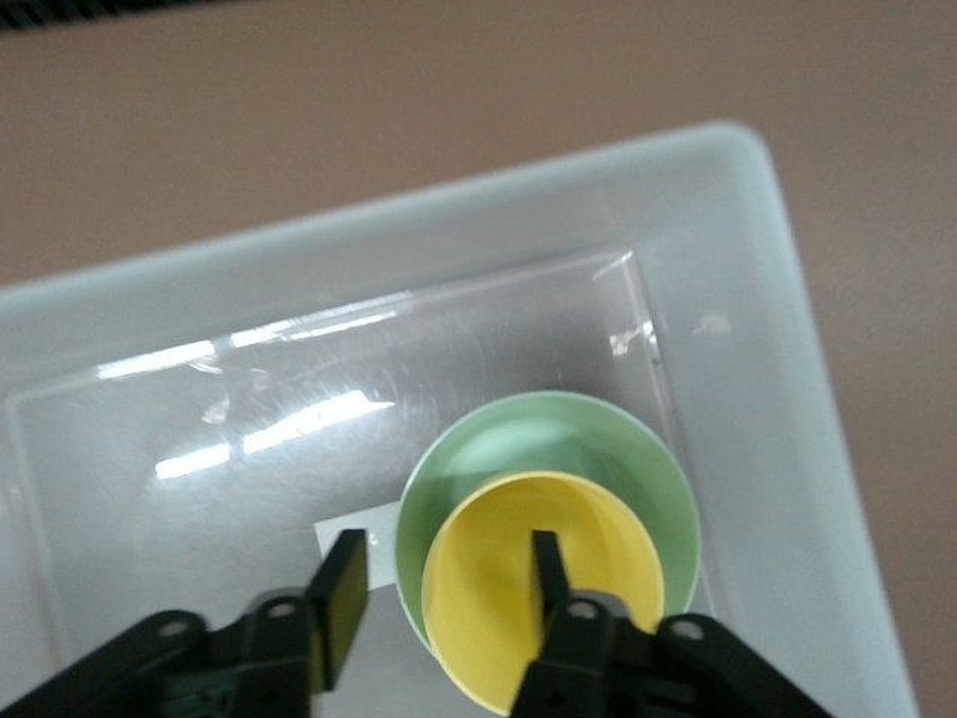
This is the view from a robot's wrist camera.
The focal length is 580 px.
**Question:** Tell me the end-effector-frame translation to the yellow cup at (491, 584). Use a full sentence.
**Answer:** It's 13 mm right, 32 mm down and 67 mm forward in the gripper's frame.

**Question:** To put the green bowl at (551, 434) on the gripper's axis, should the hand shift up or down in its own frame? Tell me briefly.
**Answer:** It's up.

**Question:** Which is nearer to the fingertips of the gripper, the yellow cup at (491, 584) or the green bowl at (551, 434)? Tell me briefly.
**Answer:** Go with the yellow cup.

